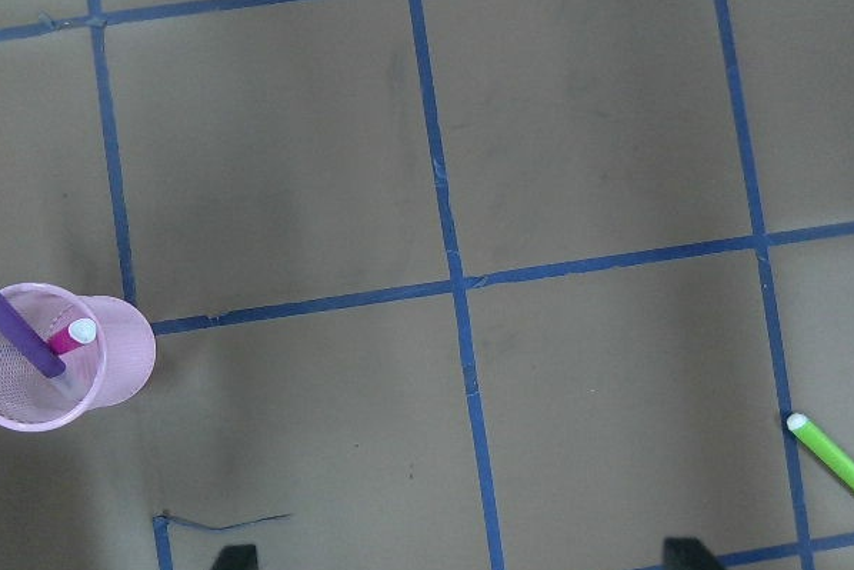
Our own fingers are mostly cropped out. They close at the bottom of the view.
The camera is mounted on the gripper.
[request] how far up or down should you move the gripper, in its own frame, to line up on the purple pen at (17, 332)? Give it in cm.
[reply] up by 2.4 cm
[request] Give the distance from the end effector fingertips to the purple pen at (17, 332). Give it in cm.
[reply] 33.2 cm
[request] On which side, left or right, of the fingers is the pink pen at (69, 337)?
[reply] left
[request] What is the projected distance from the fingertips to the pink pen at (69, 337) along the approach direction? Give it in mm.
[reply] 244 mm
